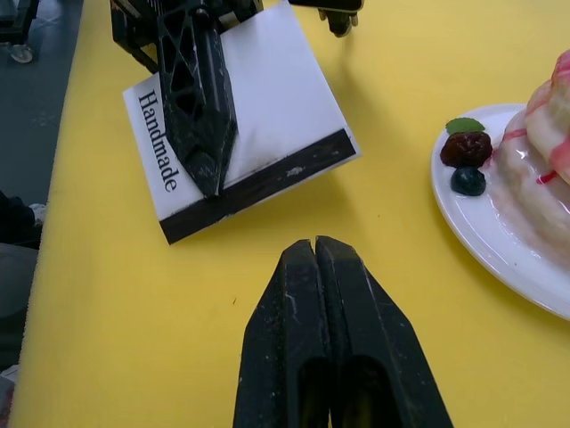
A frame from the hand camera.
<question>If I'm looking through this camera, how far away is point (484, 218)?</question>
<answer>6.3in</answer>
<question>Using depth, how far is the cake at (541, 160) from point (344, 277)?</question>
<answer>5.1in</answer>
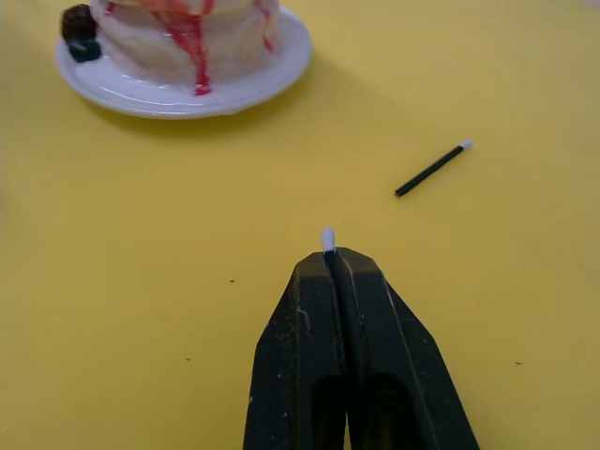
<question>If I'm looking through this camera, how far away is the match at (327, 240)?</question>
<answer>4.0in</answer>
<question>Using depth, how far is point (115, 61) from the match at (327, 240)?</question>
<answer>5.5in</answer>
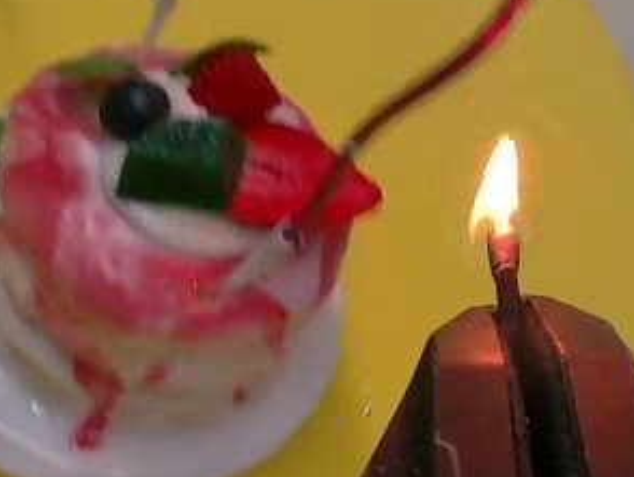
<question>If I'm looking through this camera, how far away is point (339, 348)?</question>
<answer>9.8in</answer>
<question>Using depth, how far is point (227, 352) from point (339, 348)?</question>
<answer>2.4in</answer>
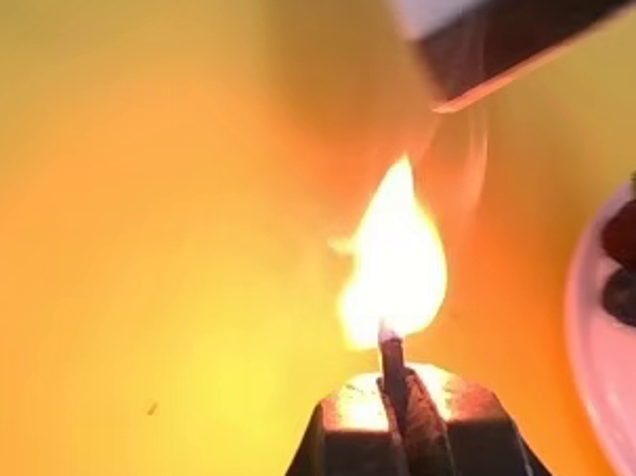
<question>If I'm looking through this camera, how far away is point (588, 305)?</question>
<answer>7.5in</answer>
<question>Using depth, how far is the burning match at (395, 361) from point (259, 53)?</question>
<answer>5.3in</answer>
